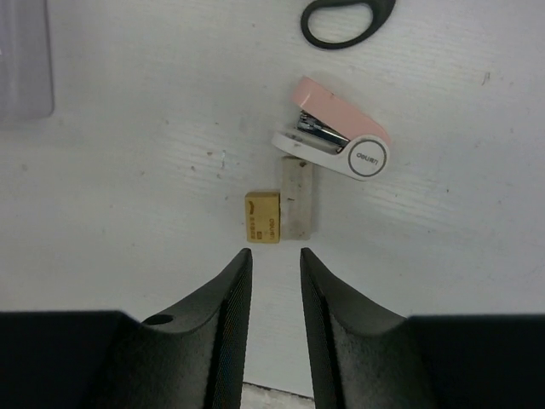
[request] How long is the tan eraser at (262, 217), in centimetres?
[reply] It comes to about 3.4cm.
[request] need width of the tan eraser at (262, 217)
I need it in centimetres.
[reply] I'd say 2.2cm.
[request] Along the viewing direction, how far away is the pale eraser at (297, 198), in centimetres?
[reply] I'd estimate 21.2cm.
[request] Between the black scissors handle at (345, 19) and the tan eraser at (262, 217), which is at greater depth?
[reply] The tan eraser, by depth.
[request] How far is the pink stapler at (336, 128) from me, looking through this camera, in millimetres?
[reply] 184mm from the camera.
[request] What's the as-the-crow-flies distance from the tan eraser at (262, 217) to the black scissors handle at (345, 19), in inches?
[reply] It's about 4.9in.
